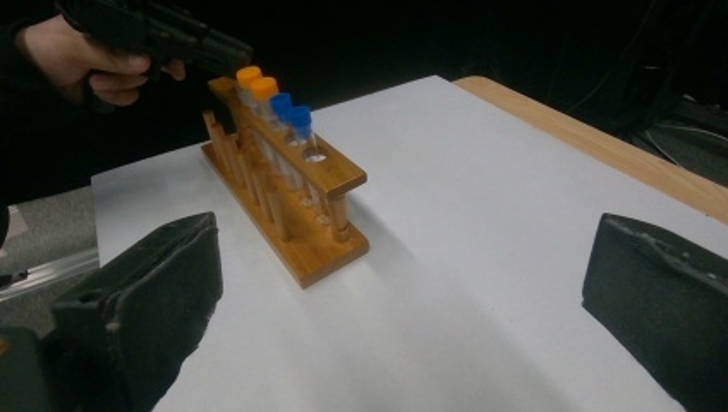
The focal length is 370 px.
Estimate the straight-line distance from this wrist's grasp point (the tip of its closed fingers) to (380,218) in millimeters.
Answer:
247

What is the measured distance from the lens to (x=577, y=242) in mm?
329

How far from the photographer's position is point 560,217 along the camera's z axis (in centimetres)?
35.5

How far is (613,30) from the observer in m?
1.241

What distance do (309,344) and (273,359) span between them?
0.086 ft

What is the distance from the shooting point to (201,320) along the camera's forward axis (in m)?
0.077

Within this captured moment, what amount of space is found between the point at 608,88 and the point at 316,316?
4.985 ft

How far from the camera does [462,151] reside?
0.441 metres

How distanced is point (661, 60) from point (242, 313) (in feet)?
5.600

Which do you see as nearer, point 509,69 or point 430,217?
point 430,217

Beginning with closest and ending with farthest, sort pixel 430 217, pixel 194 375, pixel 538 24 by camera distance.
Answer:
1. pixel 194 375
2. pixel 430 217
3. pixel 538 24

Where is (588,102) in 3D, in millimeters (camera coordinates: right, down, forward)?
(853, -393, 1409)

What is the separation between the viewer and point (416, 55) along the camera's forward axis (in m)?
1.336

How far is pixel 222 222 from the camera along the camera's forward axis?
0.362 m

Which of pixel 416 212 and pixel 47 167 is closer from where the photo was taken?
pixel 416 212

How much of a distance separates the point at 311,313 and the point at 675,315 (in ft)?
0.806

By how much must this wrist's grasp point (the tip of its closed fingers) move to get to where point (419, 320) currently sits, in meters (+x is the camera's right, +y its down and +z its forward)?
(0.033, 0.079, 0.164)

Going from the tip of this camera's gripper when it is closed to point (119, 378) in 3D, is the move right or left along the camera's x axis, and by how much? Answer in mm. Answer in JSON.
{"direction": "left", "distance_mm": 45}

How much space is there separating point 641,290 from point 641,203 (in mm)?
368

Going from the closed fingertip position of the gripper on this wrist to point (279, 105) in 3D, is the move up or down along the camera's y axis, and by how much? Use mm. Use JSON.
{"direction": "up", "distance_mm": 83}

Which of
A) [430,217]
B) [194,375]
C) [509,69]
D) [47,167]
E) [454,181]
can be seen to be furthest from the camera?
[509,69]

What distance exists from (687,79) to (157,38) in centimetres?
190.3

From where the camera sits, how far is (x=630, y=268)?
0.241 feet

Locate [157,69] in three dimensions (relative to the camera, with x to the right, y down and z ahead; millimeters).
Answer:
(-172, -114, 310)

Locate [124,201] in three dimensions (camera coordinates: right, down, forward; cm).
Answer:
(-24.9, -0.4, 38.8)

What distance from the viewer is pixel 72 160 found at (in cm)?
98.5

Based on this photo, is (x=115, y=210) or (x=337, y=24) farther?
(x=337, y=24)
